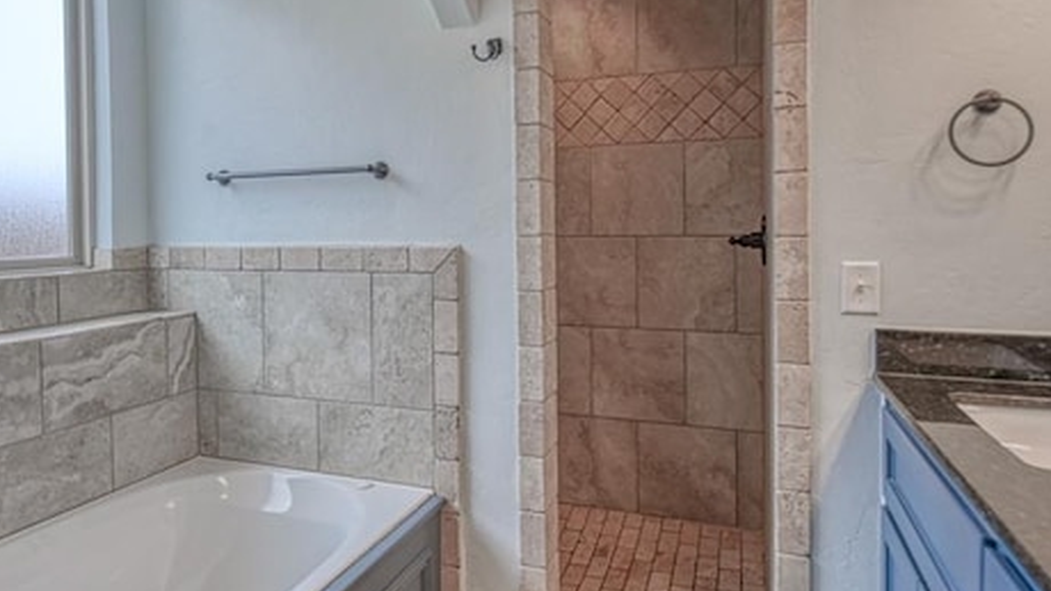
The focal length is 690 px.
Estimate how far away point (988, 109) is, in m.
1.612
